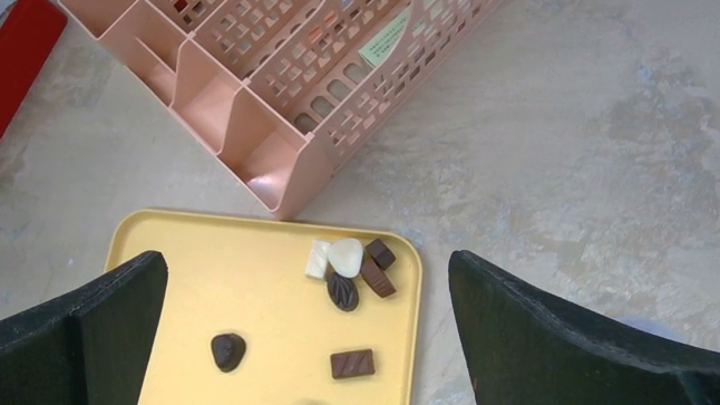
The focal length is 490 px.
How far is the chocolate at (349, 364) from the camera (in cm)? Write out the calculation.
Physical size ≈ 3.5 cm
Opposite edges: (331, 367), (373, 361)
Size in pixels = √((373 - 331)² + (367 - 361)²) = 42 px
Depth = focal length · physical size / size in pixels = 490 · 3.5 / 42 = 40.8 cm
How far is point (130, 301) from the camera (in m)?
0.119
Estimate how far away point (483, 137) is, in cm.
43.9
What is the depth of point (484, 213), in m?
0.420
